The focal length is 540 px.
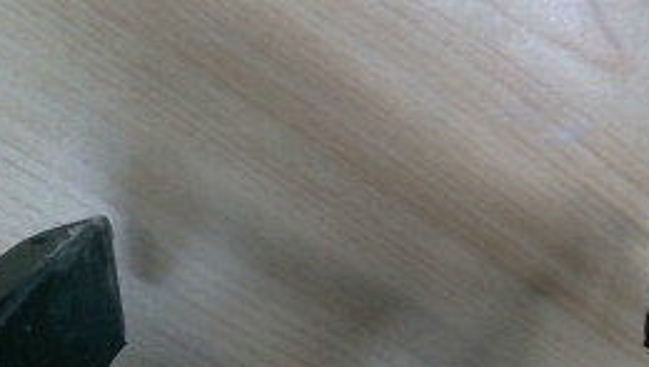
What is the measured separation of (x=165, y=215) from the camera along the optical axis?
9.9cm

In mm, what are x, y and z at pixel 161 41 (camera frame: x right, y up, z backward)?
(-26, 23, -91)

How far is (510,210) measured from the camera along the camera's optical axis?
0.324ft

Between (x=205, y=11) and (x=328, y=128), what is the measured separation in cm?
2.7

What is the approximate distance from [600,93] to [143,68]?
3.06 inches

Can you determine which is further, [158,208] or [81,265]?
[158,208]

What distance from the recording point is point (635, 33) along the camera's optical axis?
90 millimetres

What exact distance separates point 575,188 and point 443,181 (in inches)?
0.98

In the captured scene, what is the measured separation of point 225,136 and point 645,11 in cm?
7.4

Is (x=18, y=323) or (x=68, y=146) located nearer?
(x=18, y=323)

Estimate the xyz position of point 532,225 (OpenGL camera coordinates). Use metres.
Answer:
(0.039, -0.008, -0.100)

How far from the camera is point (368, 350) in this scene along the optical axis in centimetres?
10.7

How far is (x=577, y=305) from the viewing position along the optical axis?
10.4 centimetres

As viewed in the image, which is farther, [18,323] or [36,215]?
[36,215]

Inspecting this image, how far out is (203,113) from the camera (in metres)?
0.094

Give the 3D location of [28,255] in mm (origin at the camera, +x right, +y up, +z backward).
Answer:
(-38, -9, -71)

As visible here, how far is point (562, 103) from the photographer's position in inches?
3.69

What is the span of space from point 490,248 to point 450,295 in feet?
0.040

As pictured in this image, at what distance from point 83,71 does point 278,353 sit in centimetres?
6.2

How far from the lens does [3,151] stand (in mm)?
96

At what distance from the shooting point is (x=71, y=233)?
77mm
